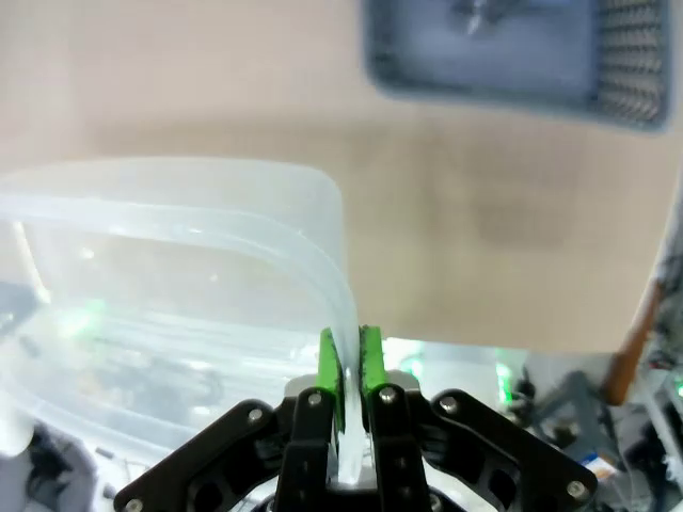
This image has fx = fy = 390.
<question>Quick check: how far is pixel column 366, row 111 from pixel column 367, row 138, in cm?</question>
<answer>approx. 2.6 centimetres</answer>
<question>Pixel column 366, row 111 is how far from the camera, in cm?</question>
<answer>approx. 34.4 centimetres</answer>
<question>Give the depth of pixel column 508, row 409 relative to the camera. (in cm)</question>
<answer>approx. 56.1 centimetres</answer>
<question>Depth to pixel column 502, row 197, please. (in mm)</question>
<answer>approx. 359 millimetres</answer>
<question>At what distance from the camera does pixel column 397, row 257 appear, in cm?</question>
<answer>approx. 40.8 centimetres</answer>
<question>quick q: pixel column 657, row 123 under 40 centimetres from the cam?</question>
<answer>yes</answer>
